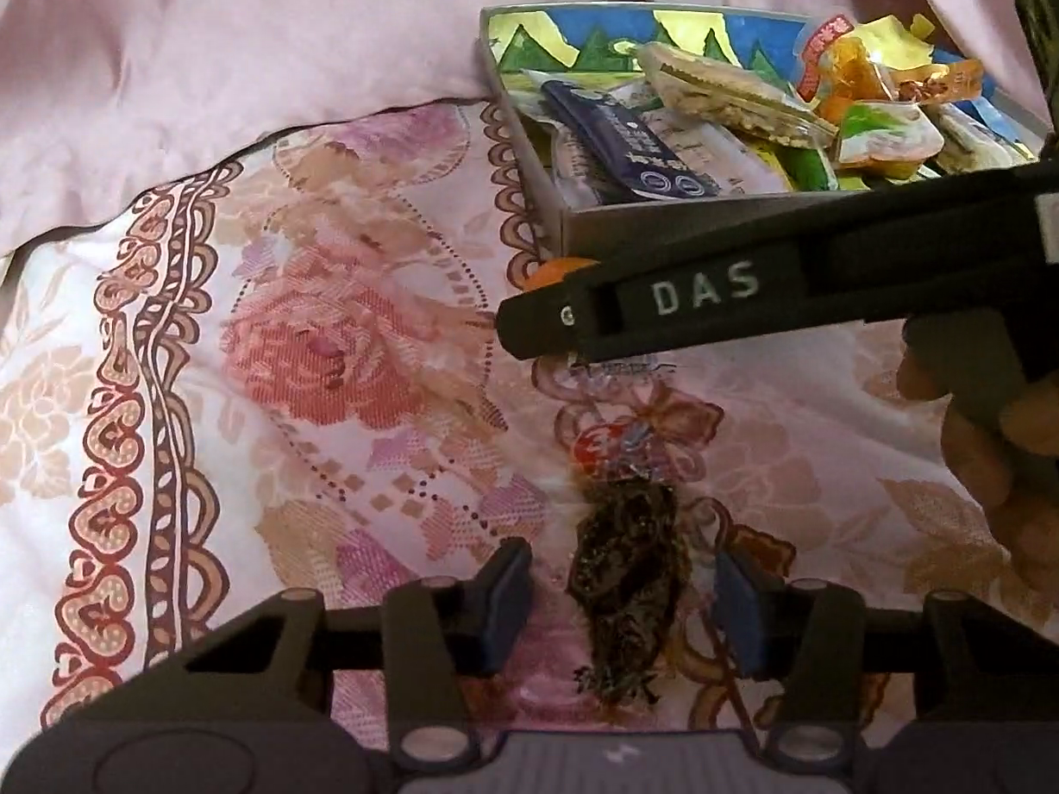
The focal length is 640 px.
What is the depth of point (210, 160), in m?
0.251
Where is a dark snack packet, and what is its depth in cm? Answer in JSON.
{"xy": [628, 572], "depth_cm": 15.2}
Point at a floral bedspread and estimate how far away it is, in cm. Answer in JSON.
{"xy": [274, 365], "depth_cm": 18.3}
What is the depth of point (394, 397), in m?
0.183
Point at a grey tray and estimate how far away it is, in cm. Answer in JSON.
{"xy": [619, 223], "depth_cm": 21.1}
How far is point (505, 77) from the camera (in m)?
0.339
